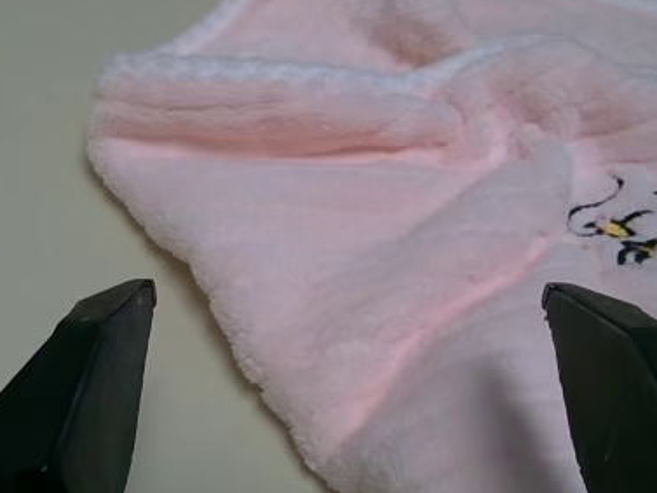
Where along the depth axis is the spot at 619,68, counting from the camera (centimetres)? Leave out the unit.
23.2

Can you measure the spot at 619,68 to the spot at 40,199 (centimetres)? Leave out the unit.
19.5

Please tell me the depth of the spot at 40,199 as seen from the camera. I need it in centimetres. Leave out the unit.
21.6

